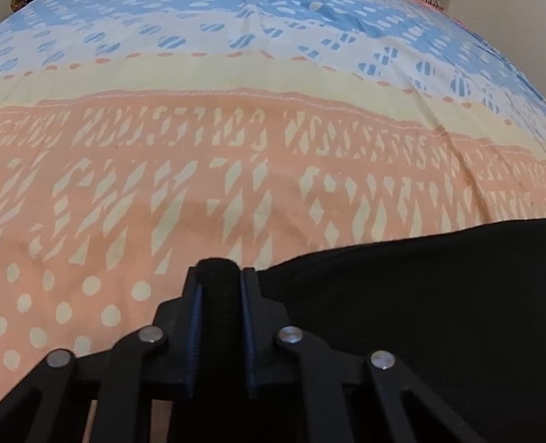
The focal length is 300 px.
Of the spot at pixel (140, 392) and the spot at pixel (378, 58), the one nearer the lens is the spot at pixel (140, 392).
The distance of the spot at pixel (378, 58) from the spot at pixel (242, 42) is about 17 centimeters.
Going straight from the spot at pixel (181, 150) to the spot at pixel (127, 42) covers 19 centimeters.
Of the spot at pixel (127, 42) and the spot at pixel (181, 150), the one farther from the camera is the spot at pixel (127, 42).
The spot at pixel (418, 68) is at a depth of 32 centimeters.
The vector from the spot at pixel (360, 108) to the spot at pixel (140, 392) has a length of 24 centimeters.
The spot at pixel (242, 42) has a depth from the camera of 26 centimeters.
